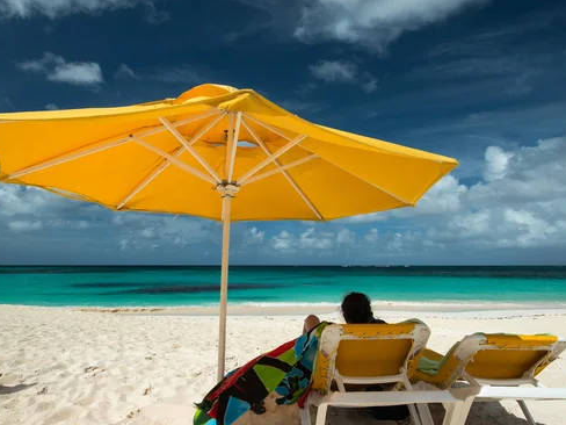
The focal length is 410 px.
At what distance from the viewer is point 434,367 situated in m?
3.04

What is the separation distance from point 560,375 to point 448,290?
26.2 metres

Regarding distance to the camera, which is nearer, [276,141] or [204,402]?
[204,402]

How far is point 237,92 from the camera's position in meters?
2.04

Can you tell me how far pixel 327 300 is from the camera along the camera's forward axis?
22255mm

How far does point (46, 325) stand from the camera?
8.56 meters

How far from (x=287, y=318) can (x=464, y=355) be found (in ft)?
35.1

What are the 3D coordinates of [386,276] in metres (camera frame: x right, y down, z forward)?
(13.10, 8.11, 51.58)

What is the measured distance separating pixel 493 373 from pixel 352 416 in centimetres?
114

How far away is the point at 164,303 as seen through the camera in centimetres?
1909

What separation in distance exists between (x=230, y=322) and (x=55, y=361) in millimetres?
6512

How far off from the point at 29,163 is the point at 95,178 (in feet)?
2.45

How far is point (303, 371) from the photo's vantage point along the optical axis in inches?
101

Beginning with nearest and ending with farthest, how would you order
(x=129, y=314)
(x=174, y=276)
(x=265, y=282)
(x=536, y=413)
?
1. (x=536, y=413)
2. (x=129, y=314)
3. (x=265, y=282)
4. (x=174, y=276)

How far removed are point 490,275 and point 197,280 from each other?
37426 millimetres

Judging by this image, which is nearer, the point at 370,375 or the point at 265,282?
the point at 370,375

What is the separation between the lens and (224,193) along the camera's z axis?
3.17 m

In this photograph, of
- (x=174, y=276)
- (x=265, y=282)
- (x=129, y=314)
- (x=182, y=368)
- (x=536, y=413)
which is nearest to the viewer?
(x=536, y=413)

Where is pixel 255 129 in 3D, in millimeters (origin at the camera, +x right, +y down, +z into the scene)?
(-251, -763, 3744)

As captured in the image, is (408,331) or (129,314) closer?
(408,331)

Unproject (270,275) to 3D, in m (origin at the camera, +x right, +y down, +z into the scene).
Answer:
(-1.58, 8.18, 52.86)

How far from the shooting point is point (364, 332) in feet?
7.79

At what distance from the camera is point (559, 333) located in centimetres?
894
